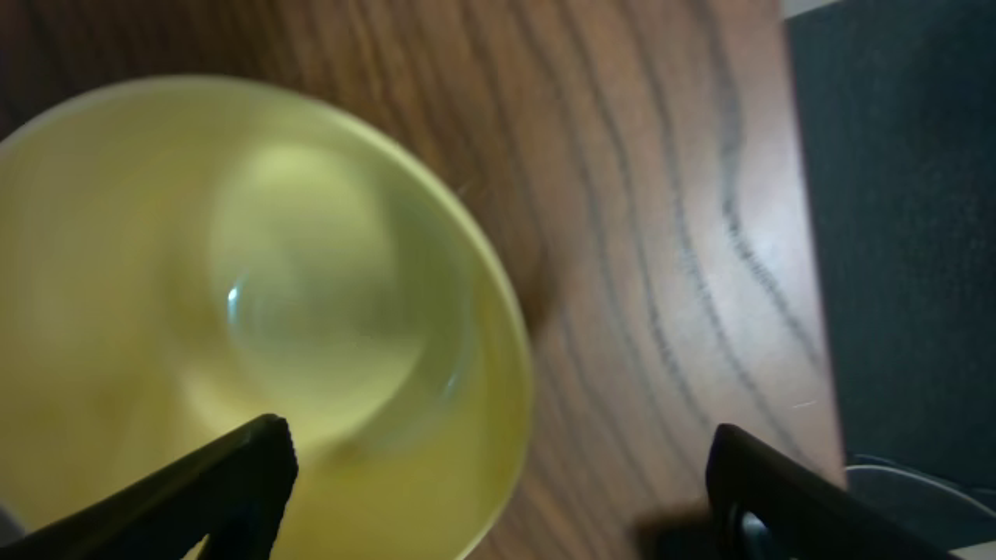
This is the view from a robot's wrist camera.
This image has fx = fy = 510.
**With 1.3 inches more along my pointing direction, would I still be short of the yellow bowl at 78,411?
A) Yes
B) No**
B

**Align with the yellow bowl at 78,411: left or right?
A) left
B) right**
A

